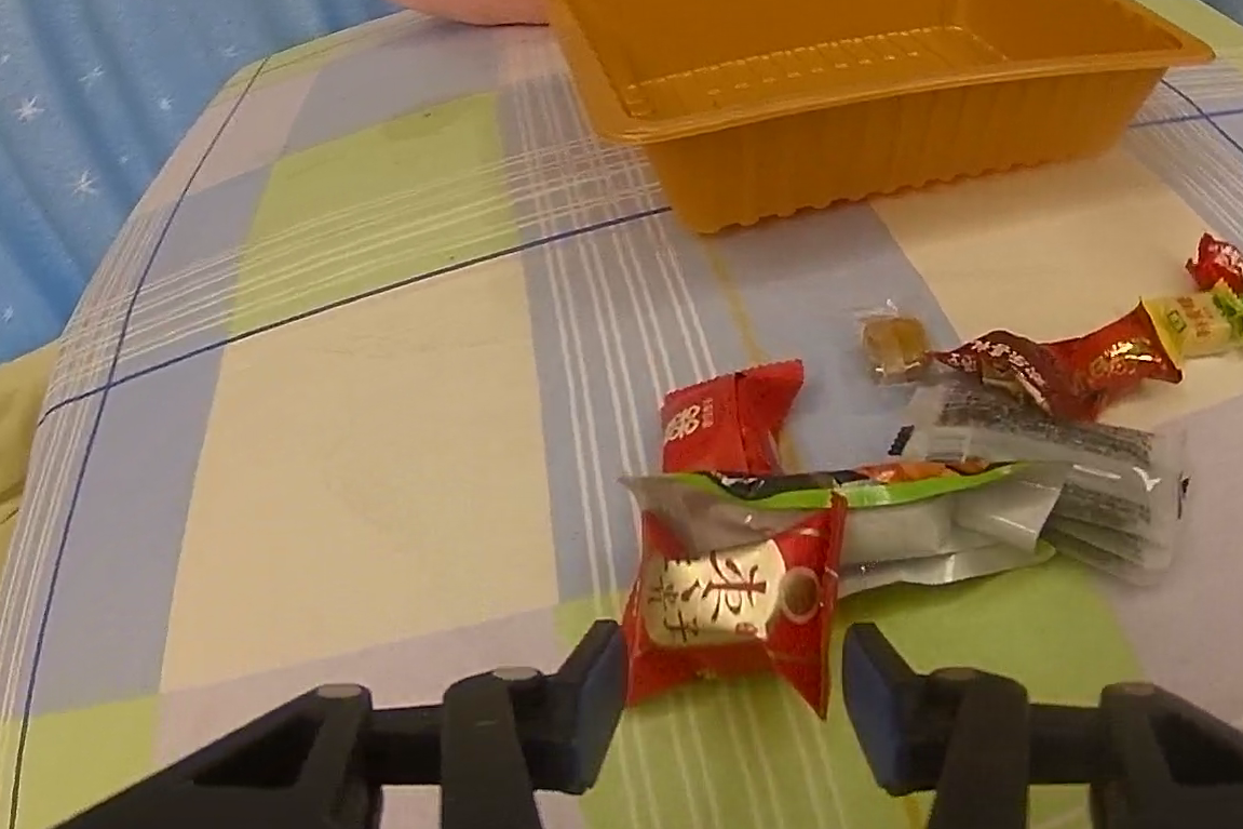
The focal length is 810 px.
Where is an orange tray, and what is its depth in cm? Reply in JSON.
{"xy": [824, 112], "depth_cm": 27.0}
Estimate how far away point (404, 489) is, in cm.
25.7
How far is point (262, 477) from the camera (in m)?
0.266
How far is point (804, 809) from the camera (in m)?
0.183
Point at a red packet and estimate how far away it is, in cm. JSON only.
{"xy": [746, 610], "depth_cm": 17.8}
